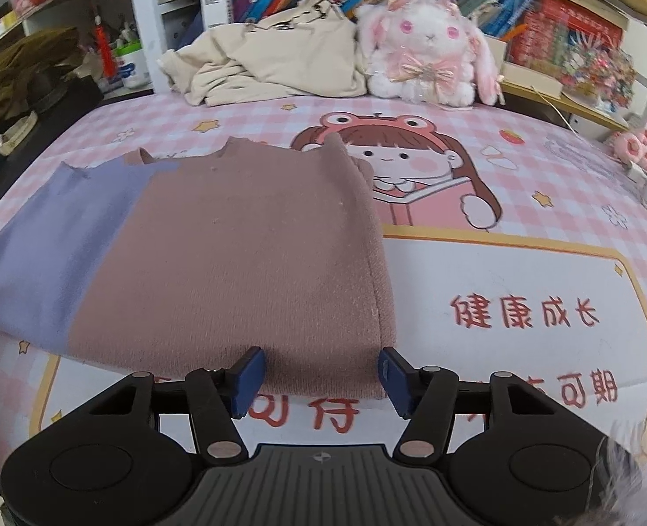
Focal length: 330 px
Could you estimate how much farther the crumpled cream garment at pixel x=278, y=63 is from the camera than the mat at pixel x=528, y=256? Answer in a sentence.
Answer:
That's about 179 mm.
From the camera, how far is the surface at x=85, y=350? Answer in a sentence.
Answer:
It's about 160 mm away.
Please compute the straight-line distance between the crumpled cream garment at pixel x=278, y=63 and the white-pink plush rabbit at pixel x=423, y=45. Tell me briefly.
Answer:
Roughly 206 mm.
Out of the white-pink plush rabbit at pixel x=423, y=45 and the surface at x=274, y=10, which one is the farther away? Answer in a sentence.
Answer:
The surface at x=274, y=10 is the more distant one.
How much is the distance from the surface at x=487, y=320 to the mat at pixel x=528, y=256? Tell me briefly.
Answer:
Around 83 mm.
I want to know how far the surface at x=542, y=78 is from the camera. Tell me briefly.
Answer:
Roughly 411 mm.
Given the surface at x=378, y=87 and the surface at x=487, y=320, return the one closer to the camera. Answer in a sentence.
Answer:
The surface at x=487, y=320 is closer to the camera.
Please report the distance between the lens and the surface at x=394, y=80. Answer in a sentence.
Answer:
It's about 394 mm away.
